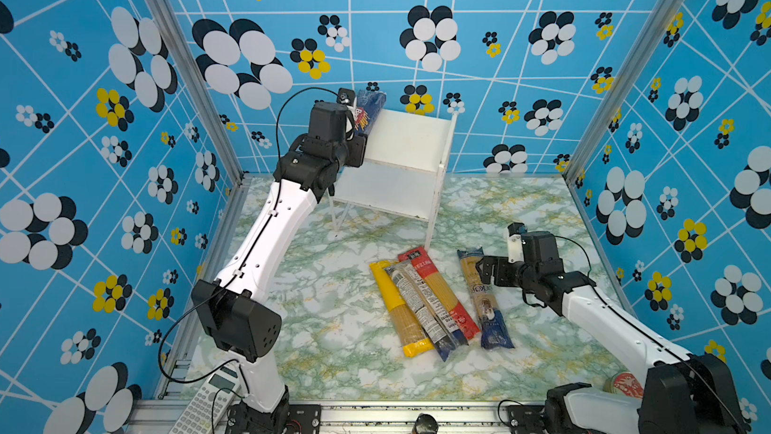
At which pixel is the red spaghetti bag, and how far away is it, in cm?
(416, 257), 98.4 cm
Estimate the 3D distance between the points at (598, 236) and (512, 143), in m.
0.402
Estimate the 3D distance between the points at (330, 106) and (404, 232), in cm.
57.4
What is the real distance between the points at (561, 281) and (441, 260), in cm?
41.9
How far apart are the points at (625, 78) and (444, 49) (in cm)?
49.7
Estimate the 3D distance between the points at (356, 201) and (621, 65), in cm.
81.1
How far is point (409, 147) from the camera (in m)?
0.834
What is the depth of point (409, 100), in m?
1.047
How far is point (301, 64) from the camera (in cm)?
94.9
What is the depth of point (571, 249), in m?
1.039
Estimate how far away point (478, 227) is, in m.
1.088
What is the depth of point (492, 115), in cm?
108.6
